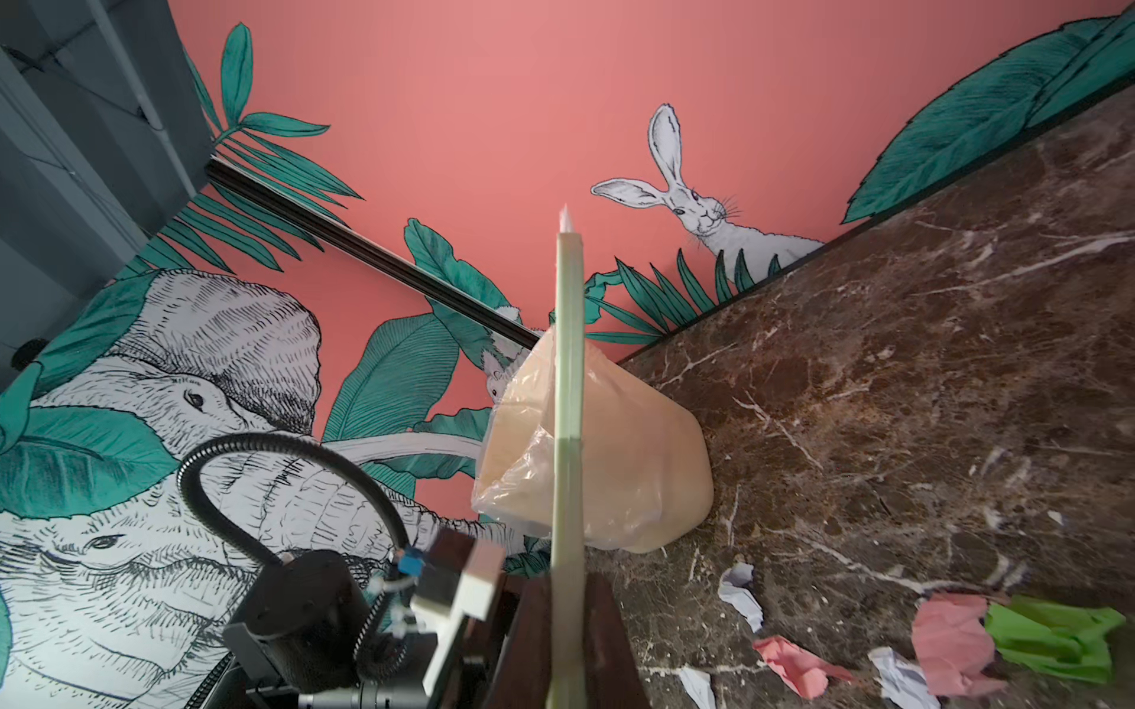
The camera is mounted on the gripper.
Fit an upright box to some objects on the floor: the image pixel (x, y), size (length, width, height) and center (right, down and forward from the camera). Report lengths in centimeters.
pink crumpled paper: [952, 646], [6.1, 3.0, 2.9], [26.2, 18.2, 26.2] cm
pink crumpled paper: [805, 673], [7.2, 3.3, 1.6], [20.3, 25.7, 34.3] cm
white crumpled paper: [731, 589], [4.3, 4.2, 2.6], [18.6, 23.4, 41.0] cm

